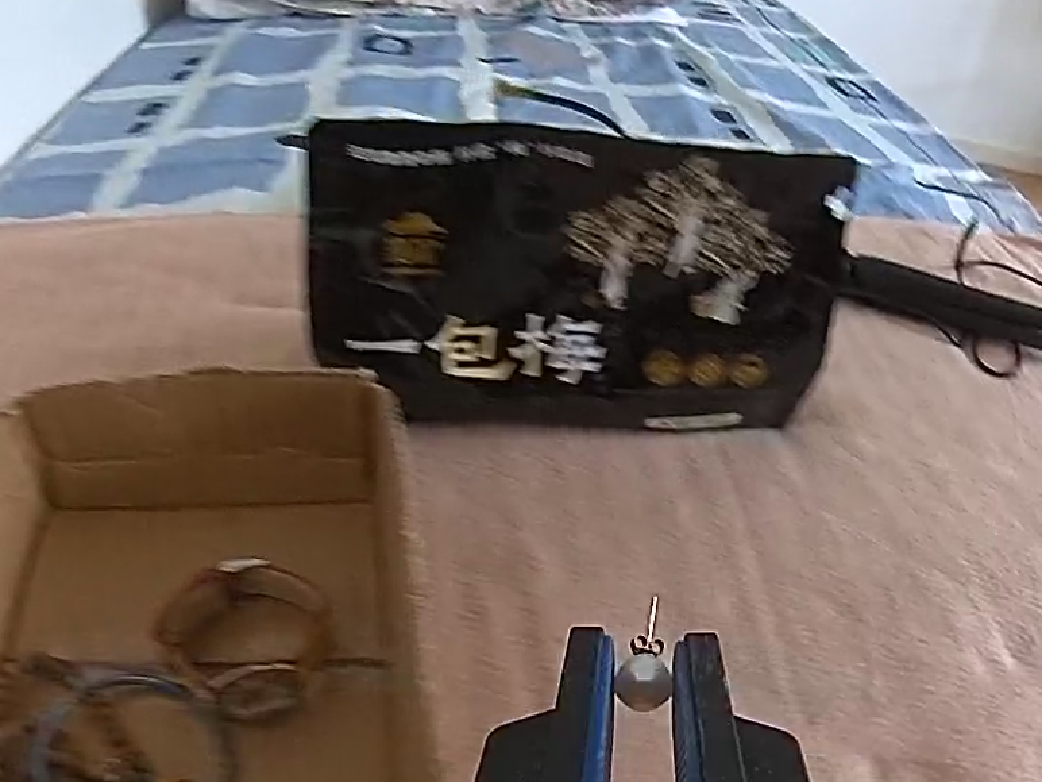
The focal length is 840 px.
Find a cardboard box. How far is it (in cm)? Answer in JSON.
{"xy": [81, 503], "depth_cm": 29.5}
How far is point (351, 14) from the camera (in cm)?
92.7
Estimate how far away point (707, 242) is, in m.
0.350
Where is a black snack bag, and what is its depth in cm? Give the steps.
Pixel: (509, 272)
Edges: (309, 266), (837, 287)
Size in pixels = √((837 − 309)² + (287 − 266)²) = 528 px
True size ≈ 23.1 cm
Depth = focal length × true size ÷ size in pixels = 840 × 23.1 ÷ 528 = 36.8 cm
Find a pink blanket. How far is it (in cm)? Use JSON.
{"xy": [929, 576], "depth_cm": 35.5}
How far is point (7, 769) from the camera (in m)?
0.205
